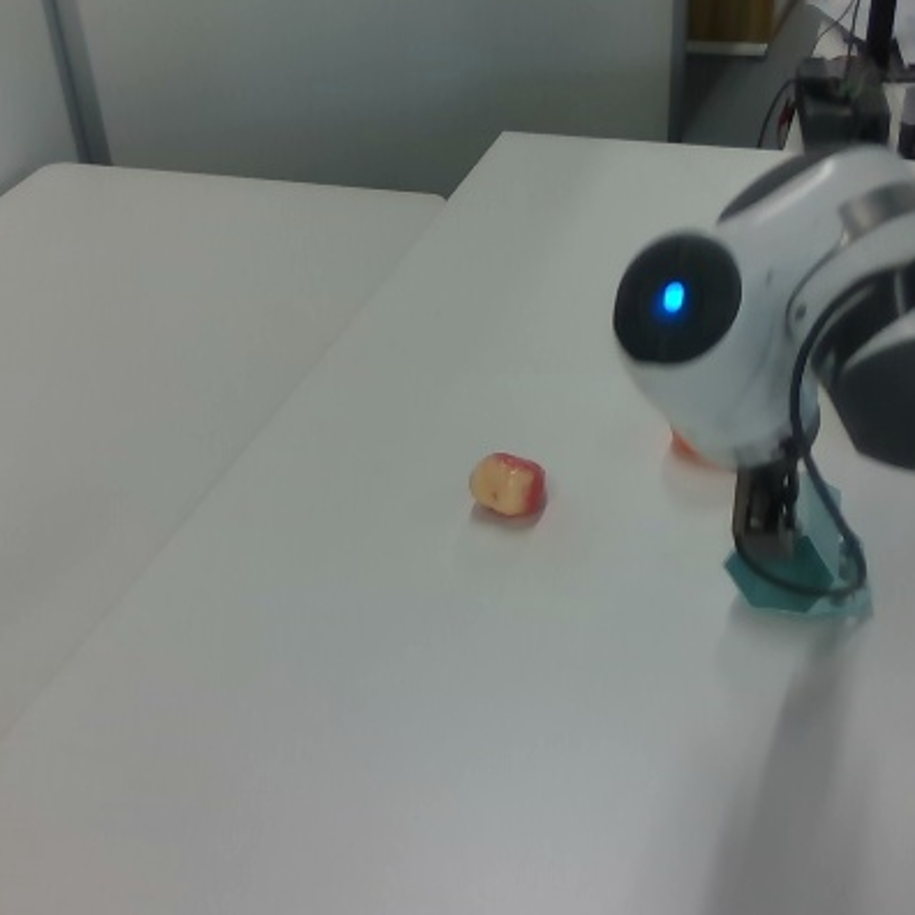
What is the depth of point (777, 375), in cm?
75.3
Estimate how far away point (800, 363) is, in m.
0.80
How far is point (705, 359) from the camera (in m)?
0.70
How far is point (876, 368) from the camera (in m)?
0.69
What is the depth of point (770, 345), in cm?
72.6
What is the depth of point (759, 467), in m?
0.88
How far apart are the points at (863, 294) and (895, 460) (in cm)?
8.6
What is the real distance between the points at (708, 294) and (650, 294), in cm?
3.1
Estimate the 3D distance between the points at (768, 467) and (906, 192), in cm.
21.5
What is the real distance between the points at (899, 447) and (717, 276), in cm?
12.5
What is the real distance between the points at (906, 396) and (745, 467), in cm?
20.3
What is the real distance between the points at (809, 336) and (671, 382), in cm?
7.8
